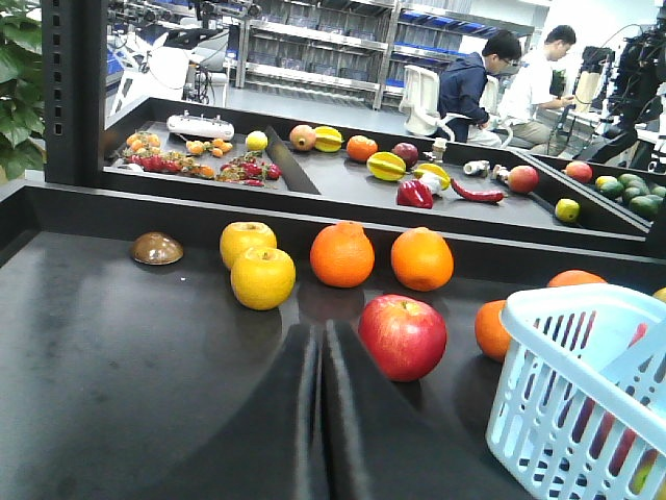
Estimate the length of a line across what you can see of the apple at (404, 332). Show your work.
Real span ≈ 9.6 cm
Edges: (380, 296), (430, 371)
Span in the image = √((430 - 380)² + (371 - 296)²) = 90 px
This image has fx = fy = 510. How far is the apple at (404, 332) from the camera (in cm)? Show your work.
Distance from the camera = focal length × real span / span in the image = 510 × 9.6 / 90 = 54.4 cm
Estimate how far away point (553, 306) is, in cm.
49.5
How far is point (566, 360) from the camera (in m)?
0.39
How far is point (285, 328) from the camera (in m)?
0.64
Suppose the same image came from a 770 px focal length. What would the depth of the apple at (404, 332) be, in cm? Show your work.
Distance from the camera = focal length × real span / span in the image = 770 × 9.6 / 90 = 82.1 cm
